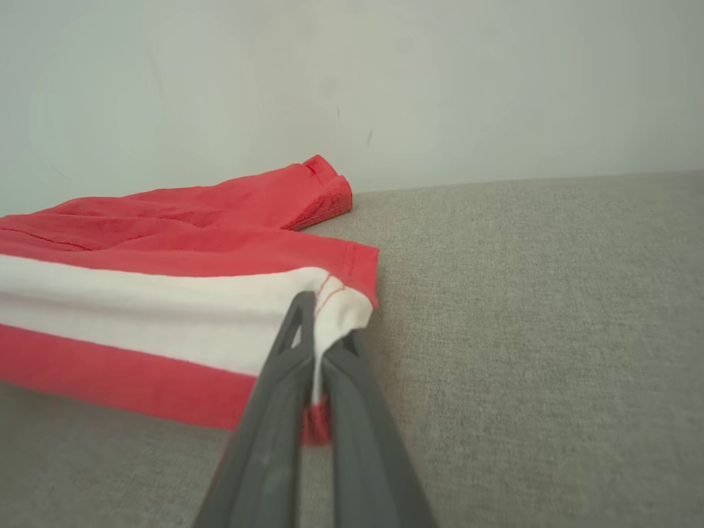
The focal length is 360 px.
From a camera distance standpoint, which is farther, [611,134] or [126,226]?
[611,134]

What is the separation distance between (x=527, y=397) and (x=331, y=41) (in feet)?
1.353

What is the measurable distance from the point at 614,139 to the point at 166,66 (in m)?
0.537

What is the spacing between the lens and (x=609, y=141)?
404mm

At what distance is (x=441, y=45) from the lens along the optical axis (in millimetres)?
391

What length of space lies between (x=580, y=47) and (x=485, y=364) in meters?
0.365

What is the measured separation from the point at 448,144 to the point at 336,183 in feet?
0.674

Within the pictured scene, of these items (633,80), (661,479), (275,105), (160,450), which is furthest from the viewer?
(275,105)

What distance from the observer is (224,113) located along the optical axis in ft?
1.597

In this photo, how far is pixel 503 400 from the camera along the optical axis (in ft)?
0.454

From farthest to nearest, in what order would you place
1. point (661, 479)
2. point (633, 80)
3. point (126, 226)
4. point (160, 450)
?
1. point (633, 80)
2. point (126, 226)
3. point (160, 450)
4. point (661, 479)

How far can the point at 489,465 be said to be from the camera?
12.0cm

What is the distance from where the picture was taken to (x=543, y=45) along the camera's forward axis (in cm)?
37.2

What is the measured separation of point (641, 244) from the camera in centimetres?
20.0

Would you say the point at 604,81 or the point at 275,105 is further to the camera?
the point at 275,105

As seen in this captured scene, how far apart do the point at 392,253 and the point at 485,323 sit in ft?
0.261

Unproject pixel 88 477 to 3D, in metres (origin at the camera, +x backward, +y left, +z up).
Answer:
(-0.134, 0.109, -0.089)

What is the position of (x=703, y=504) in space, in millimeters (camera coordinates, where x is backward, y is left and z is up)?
(-101, -105, -71)

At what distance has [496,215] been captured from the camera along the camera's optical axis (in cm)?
25.2

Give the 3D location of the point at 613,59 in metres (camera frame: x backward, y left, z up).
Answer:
(-0.364, -0.250, 0.195)

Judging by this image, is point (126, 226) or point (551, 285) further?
point (126, 226)

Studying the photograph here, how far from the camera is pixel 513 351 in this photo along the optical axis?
15.6 centimetres

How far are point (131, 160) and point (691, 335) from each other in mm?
673
